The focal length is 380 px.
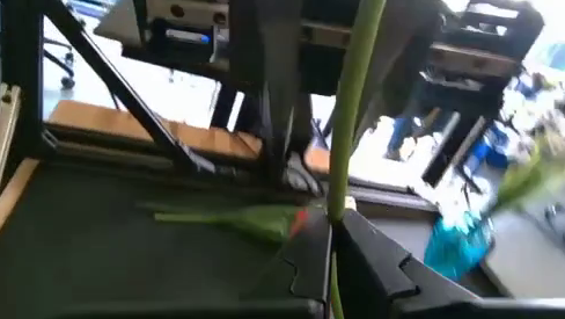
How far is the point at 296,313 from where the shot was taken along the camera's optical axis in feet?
0.116

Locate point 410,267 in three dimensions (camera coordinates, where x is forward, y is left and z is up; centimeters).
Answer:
(6.8, -2.4, -2.0)

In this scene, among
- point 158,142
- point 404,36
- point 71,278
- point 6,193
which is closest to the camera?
point 404,36

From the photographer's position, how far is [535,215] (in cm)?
314.7

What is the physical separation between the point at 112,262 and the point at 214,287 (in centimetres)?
12.1

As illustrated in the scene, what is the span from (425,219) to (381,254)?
743mm

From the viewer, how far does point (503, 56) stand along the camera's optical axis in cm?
16.0

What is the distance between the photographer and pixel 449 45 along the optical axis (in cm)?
15.9

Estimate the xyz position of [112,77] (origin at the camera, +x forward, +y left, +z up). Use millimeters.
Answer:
(507, 223, 109)

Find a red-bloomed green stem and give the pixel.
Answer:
[358,79]

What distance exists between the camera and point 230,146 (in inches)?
28.80

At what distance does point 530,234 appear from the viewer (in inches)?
110.69

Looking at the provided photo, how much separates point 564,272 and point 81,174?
3.086 meters

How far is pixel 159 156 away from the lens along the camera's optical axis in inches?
24.50

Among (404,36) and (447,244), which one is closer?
(404,36)

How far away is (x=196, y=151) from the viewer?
0.668 metres

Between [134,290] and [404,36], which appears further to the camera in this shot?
[134,290]

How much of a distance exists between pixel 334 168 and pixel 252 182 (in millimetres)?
550
